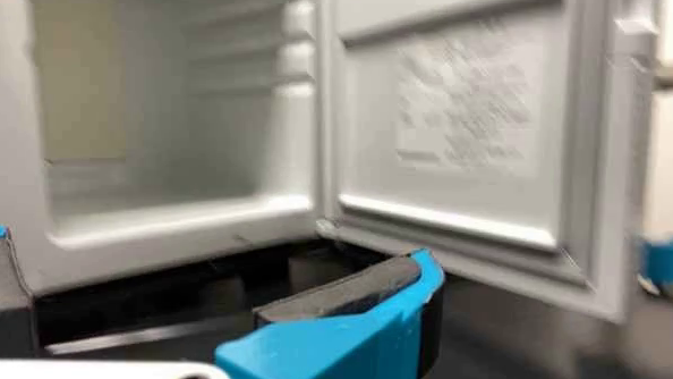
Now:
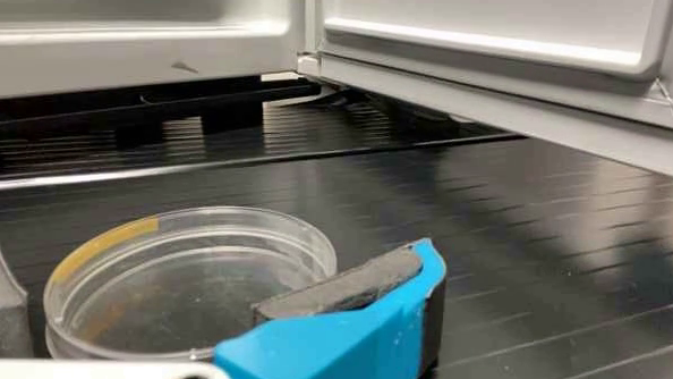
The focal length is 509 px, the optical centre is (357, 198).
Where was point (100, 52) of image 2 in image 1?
[181, 232]
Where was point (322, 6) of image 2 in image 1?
[337, 186]
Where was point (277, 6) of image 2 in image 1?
[303, 187]
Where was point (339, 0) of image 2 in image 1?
[350, 183]
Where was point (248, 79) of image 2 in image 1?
[280, 243]
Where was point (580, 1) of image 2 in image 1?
[511, 200]
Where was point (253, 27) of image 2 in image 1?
[284, 204]
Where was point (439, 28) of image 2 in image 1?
[423, 210]
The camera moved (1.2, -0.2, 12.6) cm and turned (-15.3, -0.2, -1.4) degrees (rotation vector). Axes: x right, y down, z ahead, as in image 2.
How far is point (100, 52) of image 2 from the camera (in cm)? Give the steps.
Same point in image 1: (181, 232)
Lens distortion: small
Without the rotation = (181, 232) rotated by (15.3, 0.2, 1.4) degrees = (181, 90)
Shift in x = 181 − 100 = 81 px
Pixels from centre = 181 − 357 = -176 px
Depth = (focal length × move right − pixels from centre × move ahead) ÷ shift = (509 × 1.2 − (-176) × 12.6) ÷ 81 = (610.8 − (-2217.6)) ÷ 81 = 2828.4 ÷ 81 = 34.9 cm
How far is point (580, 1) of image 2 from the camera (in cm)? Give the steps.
Same point in image 1: (511, 200)
Lens distortion: small
Without the rotation = (511, 200) rotated by (15.3, 0.2, 1.4) degrees = (520, 65)
Shift in y = 65 − 1 = 64 px
Pixels from centre = 65 − 198 = -133 px
Depth = (focal length × move down − pixels from centre × move ahead) ÷ shift = (509 × (-0.2) − (-133) × 12.6) ÷ 64 = (-101.8 − (-1675.8)) ÷ 64 = 1574 ÷ 64 = 24.6 cm
